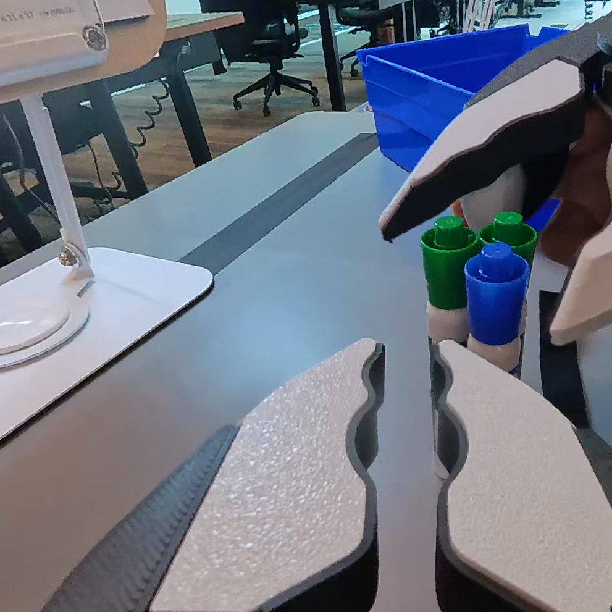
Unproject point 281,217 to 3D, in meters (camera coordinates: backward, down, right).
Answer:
(-0.498, -0.079, -0.017)

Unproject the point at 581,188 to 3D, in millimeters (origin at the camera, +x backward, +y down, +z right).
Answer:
(-201, -50, 117)

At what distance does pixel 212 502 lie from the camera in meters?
0.080

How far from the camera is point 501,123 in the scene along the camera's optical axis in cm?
17.1

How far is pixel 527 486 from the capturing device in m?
0.073

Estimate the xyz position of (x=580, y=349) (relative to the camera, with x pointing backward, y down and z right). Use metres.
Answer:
(-0.266, 0.025, 0.161)

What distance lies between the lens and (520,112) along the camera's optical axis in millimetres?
171

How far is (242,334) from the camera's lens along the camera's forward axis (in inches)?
13.61

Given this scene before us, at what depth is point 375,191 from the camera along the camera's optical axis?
516 millimetres

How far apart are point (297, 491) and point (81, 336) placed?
1.069 ft

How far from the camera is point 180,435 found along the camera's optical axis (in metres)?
0.276

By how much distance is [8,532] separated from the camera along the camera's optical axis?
0.804ft

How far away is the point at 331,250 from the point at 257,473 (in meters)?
0.351

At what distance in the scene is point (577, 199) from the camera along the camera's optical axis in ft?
0.670
